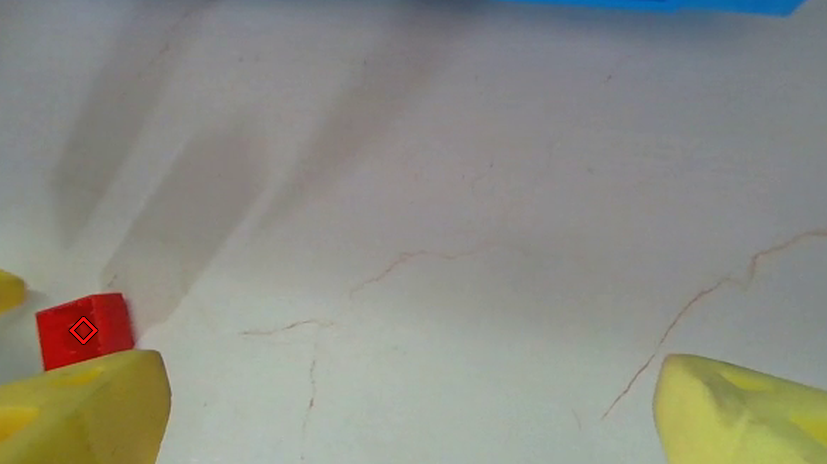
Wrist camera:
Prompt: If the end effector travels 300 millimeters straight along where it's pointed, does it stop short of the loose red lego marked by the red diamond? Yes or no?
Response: no

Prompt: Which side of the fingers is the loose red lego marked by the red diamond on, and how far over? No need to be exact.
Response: 145 millimeters left

